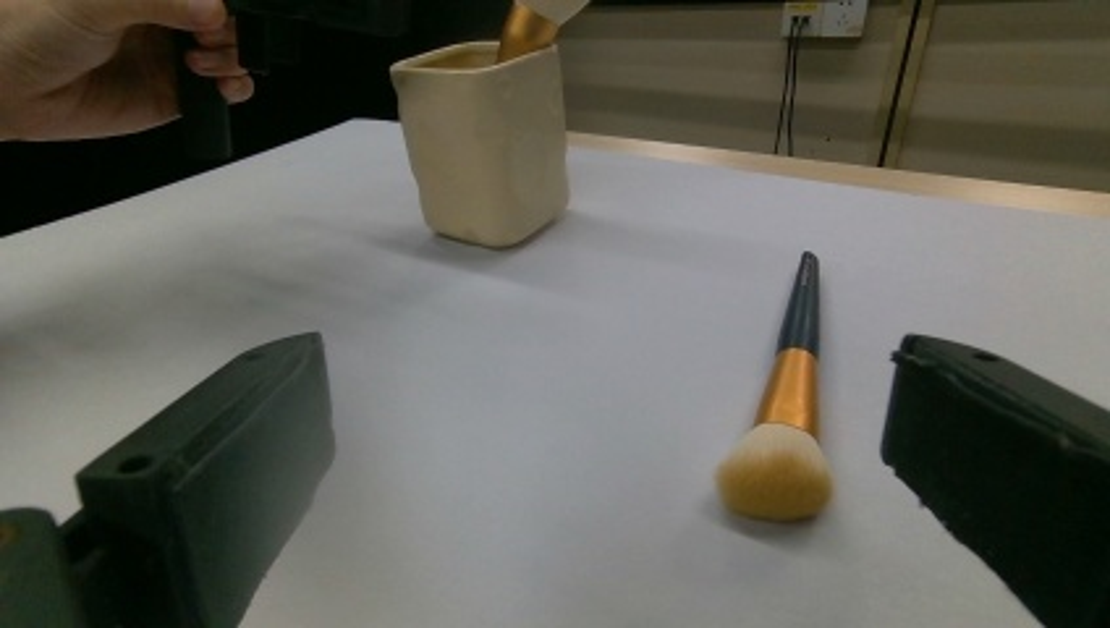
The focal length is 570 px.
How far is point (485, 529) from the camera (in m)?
0.190
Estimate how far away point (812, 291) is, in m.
0.268
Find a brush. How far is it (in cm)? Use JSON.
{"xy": [773, 472], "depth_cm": 17.4}
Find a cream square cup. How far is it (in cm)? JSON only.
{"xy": [483, 119], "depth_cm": 30.8}
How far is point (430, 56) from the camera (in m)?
0.350
